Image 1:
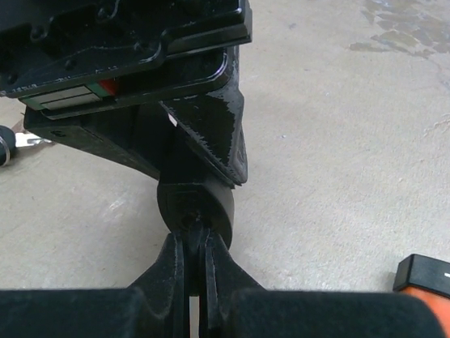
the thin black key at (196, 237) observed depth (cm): 13.2
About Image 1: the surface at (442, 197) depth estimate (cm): 21.2
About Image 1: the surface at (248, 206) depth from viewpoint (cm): 19.6
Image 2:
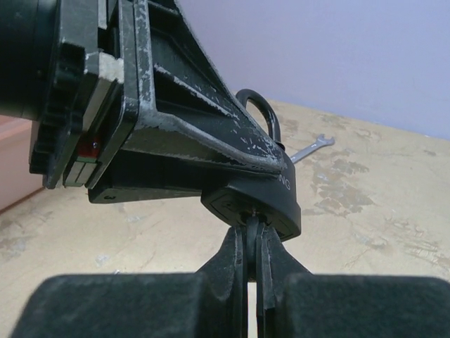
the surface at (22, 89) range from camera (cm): 10.8
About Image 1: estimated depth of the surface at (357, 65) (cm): 28.7
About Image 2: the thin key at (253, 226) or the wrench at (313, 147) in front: thin key
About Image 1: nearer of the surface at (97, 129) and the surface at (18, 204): surface at (97, 129)
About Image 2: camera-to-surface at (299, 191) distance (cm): 46.5
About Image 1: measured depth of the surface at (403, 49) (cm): 30.7
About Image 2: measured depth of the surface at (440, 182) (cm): 47.4
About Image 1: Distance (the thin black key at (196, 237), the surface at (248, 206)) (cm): 6.8
